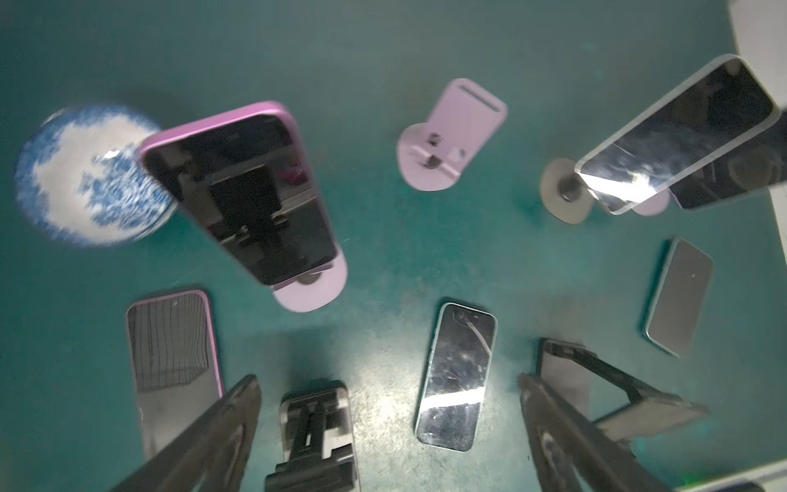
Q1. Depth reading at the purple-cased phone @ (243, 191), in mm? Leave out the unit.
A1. 156

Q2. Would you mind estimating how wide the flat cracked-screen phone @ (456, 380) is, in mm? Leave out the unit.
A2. 74

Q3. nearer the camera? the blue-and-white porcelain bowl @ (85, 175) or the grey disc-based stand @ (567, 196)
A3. blue-and-white porcelain bowl

